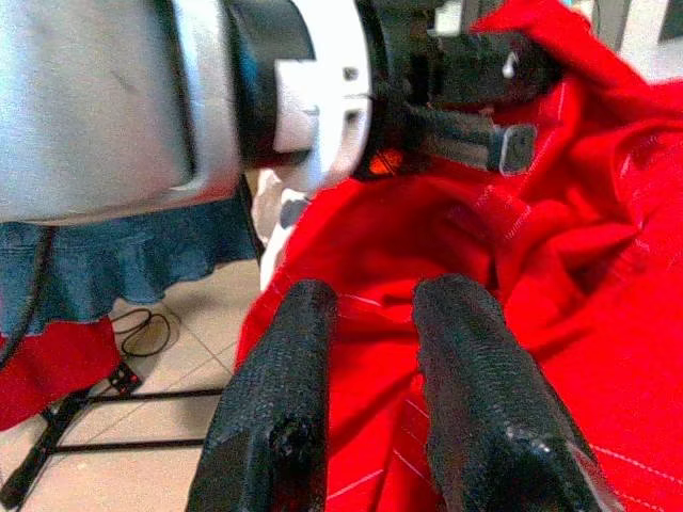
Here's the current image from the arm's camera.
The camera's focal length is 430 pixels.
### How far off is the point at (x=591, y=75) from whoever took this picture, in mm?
165 mm.

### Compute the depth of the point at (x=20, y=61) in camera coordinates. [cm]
8 cm.

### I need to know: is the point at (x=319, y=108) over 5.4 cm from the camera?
Yes.

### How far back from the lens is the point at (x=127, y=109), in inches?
4 in.

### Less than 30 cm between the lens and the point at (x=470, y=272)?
Yes.

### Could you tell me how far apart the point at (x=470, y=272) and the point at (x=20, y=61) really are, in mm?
162 mm.

